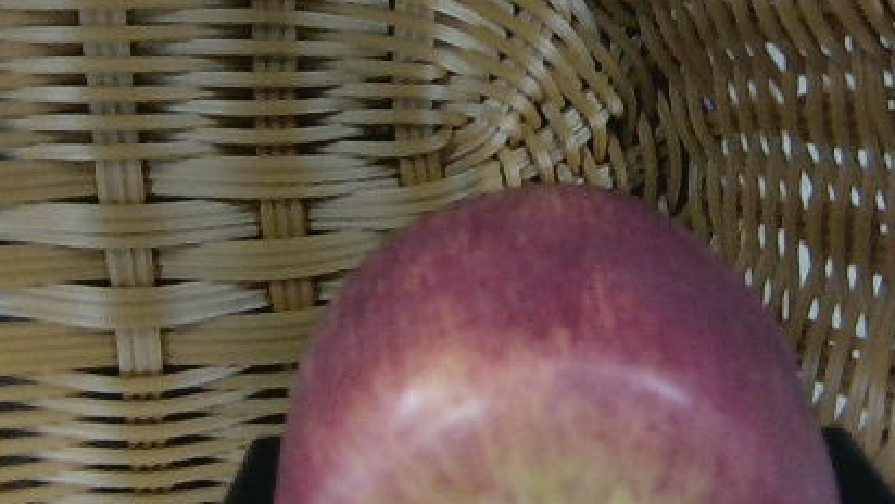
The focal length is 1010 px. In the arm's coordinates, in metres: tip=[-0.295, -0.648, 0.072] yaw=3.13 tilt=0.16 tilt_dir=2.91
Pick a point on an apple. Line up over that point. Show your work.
Apple: at (555, 424)
Going straight down, the gripper lands at: (544, 475)
Error right in the image ≈ -0.004 m
Error up in the image ≈ 0.020 m
Image right, in the arm's axes = (cos(yaw), sin(yaw)) = (cos(3.13), sin(3.13)) = (-1.000, 0.012)
Image up, in the arm's axes = (-sin(yaw), cos(yaw)) = (-0.012, -1.000)
Move = error right * image right + error up * image up = -0.004 * (-1.000, 0.012) + 0.020 * (-0.012, -1.000) = (0.004, -0.020) m
Goal = tip + move = (-0.295, -0.648) + (0.004, -0.020) = (-0.291, -0.668) m
Distance to move = sqrt(0.004^2 + (-0.020)^2) = 0.02040 m
Lined up to begin with (within 0.02 m)? 0.02040 >= 0.02, so no
